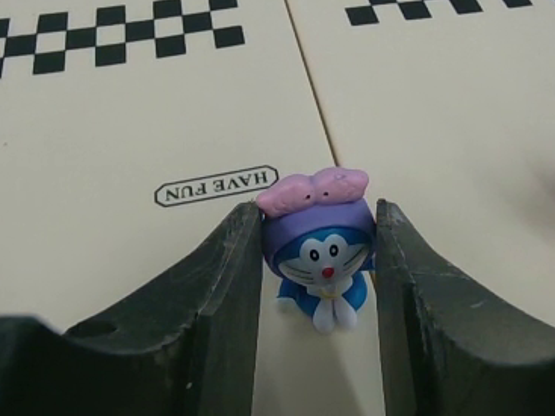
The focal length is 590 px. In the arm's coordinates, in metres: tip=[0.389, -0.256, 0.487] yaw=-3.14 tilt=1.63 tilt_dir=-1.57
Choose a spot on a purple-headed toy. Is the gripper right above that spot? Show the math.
Purple-headed toy: at (318, 223)
Where the gripper would land: (318, 217)
Offset right in the image ≈ 0.000 m
Offset up in the image ≈ -0.011 m
Image right, in the arm's axes = (cos(yaw), sin(yaw)) = (cos(-3.14), sin(-3.14)) = (-1.000, -0.002)
Image up, in the arm's axes = (-sin(yaw), cos(yaw)) = (0.002, -1.000)
Move = offset right * image right + offset up * image up = 0.000 * (-1.000, -0.002) + (-0.011) * (0.002, -1.000) = (0.000, 0.011) m
Target = tip + move = (0.389, -0.256) + (0.000, 0.011) = (0.389, -0.245) m
Length of the move = sqrt(0.000^2 + 0.011^2) = 0.011 m
Lined up (within 0.02 m)? 0.011 < 0.02, so yes
